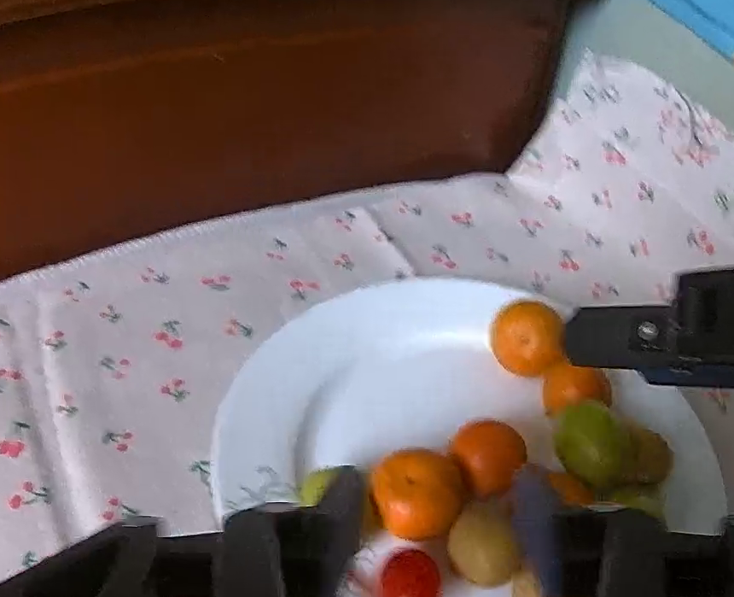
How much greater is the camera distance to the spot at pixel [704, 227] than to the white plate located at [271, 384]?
It's 6.6 cm farther away.
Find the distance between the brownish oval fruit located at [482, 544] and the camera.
That's 19.2 cm.
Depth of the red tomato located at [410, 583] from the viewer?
I'd estimate 18.6 cm.
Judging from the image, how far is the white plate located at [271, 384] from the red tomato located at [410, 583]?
Close to 10.4 cm.
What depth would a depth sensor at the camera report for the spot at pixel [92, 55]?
Looks like 25.8 cm.
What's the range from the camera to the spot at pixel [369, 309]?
Maybe 29.6 cm.
